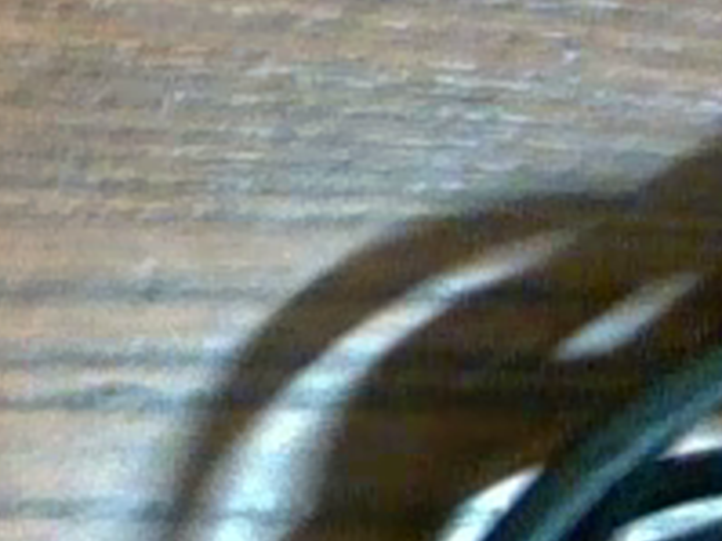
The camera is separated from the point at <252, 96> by 88 mm.
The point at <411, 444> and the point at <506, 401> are 9 mm apart.
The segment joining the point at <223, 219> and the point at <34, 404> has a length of 20 mm.
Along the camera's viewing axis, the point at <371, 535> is 101 mm out.
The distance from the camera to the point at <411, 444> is 100 mm.
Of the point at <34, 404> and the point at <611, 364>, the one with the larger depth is the point at <611, 364>.
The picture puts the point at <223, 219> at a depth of 89 mm.
